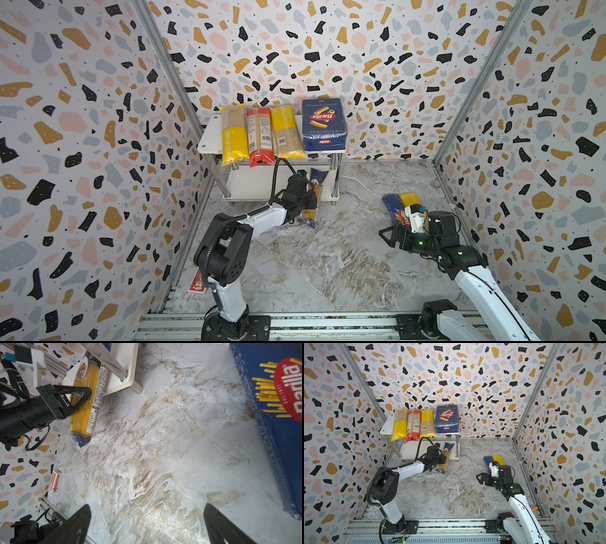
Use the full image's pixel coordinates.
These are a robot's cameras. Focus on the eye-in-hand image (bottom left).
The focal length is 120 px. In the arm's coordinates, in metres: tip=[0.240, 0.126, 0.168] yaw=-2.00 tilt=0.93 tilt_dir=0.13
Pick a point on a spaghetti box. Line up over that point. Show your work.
Spaghetti box: at (279, 435)
Where the gripper would land: (194, 492)
Offset right in the picture ≈ 0.117 m
Offset up in the picture ≈ 0.070 m
Picture right, in the arm's axes = (cos(yaw), sin(yaw)) = (cos(-2.00), sin(-2.00)) = (-0.416, -0.909)
Picture up, in the arm's axes = (-sin(yaw), cos(yaw)) = (0.909, -0.416)
Move = offset right * picture right + offset up * picture up = 0.117 * (-0.416, -0.909) + 0.070 * (0.909, -0.416) = (0.015, -0.135) m
New position = tip + move = (0.240, 0.126) + (0.015, -0.135) = (0.255, -0.009) m
Length of the move = sqrt(0.015^2 + (-0.135)^2) = 0.136 m
Already lined up (within 0.02 m)? 0.136 >= 0.02, so no
